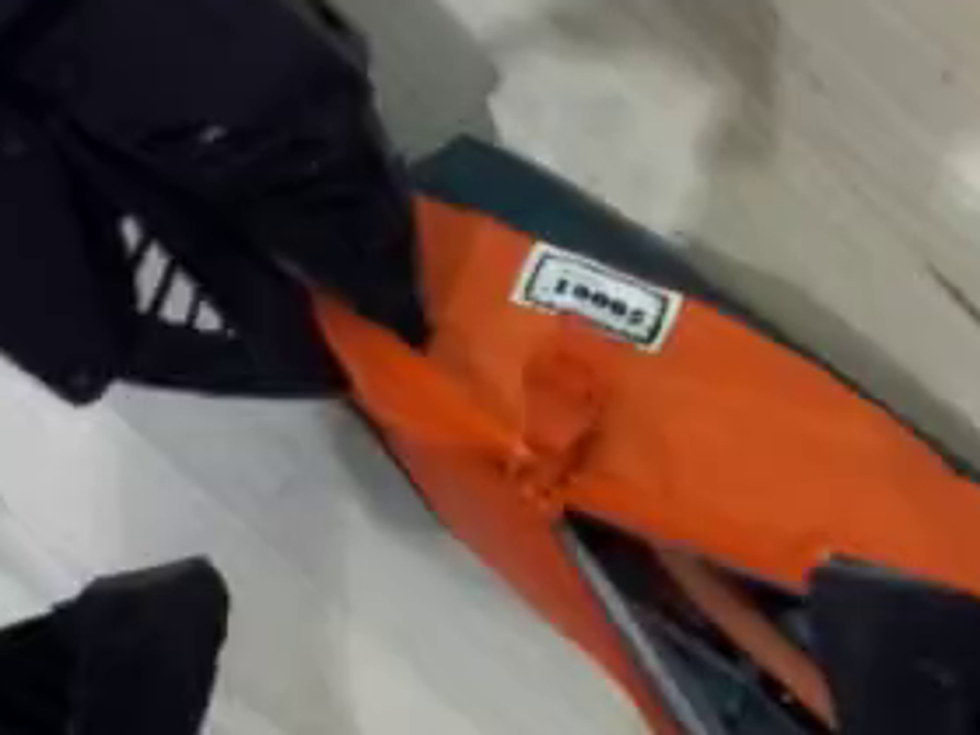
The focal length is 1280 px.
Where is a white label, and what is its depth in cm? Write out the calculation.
Location: (568, 281)
Edges: (526, 270), (670, 324)
Apparent size = √((670 − 526)² + (324 − 270)²) = 154 px
Actual size ≈ 3.5 cm
Distance = focal length × actual size ÷ apparent size = 1280 × 3.5 ÷ 154 = 29.1 cm
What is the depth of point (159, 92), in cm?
22.0
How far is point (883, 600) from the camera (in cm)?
16.6
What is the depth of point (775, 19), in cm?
31.3
